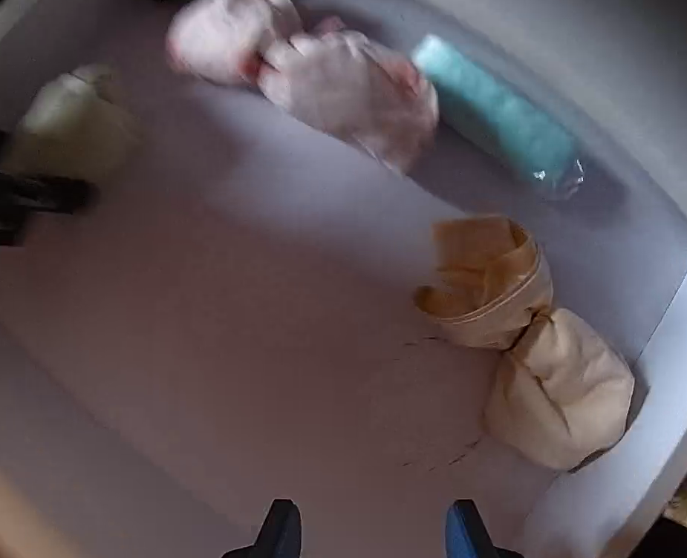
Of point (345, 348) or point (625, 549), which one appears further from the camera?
point (345, 348)

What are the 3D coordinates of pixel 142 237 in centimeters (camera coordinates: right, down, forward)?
(-10.6, -2.7, 22.6)

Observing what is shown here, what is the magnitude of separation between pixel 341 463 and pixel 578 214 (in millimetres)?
185

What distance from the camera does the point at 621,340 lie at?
216mm

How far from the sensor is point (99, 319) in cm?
22.1

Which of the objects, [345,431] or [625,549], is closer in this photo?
[625,549]

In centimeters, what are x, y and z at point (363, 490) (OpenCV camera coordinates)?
(0.9, 10.3, 20.6)

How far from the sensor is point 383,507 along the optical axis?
20.5 centimetres

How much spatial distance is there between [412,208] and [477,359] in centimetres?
8.2

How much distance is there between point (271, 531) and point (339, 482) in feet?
0.418

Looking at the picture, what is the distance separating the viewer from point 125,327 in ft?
0.722

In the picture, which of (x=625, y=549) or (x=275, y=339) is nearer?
(x=625, y=549)

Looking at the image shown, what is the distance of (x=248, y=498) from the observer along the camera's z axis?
0.203 meters

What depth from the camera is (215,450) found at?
0.206 m

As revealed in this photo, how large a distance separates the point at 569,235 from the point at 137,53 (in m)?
0.280

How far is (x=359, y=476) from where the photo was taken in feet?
0.679

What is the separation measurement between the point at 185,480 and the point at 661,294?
284mm

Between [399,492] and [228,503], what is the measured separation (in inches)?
3.44

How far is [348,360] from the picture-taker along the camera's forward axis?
0.217 meters

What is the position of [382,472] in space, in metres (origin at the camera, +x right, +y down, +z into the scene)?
(0.019, 0.094, 0.208)

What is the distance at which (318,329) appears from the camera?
22.0cm
